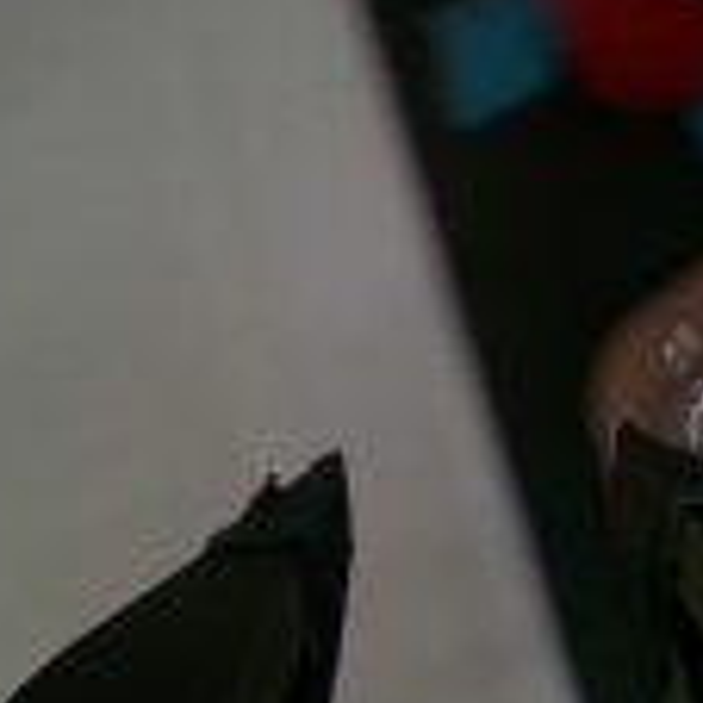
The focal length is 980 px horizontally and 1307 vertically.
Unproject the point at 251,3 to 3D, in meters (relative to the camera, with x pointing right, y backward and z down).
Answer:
(-0.025, -0.251, -0.066)

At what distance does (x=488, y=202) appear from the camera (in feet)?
0.79

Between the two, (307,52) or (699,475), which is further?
(307,52)

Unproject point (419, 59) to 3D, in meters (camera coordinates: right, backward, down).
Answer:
(0.018, -0.245, -0.055)

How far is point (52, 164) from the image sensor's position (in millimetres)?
252

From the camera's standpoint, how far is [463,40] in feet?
0.80

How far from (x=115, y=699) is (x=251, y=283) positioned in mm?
162

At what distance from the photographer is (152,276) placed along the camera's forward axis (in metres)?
0.25

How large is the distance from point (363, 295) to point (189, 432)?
5.0 cm

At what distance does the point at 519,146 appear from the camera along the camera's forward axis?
0.24 meters

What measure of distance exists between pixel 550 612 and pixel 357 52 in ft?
0.37

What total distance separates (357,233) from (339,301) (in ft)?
0.04

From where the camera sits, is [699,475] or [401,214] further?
[401,214]

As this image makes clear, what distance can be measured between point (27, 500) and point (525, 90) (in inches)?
5.69

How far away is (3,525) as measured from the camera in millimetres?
246

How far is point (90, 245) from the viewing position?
0.819 feet

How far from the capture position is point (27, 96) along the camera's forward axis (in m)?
0.26

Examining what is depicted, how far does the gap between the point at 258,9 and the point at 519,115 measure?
0.07m

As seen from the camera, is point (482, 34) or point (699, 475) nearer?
point (699, 475)

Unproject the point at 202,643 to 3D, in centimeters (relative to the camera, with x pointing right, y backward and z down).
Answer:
(-1.4, -9.4, 2.1)

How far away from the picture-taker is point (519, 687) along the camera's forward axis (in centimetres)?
22.8
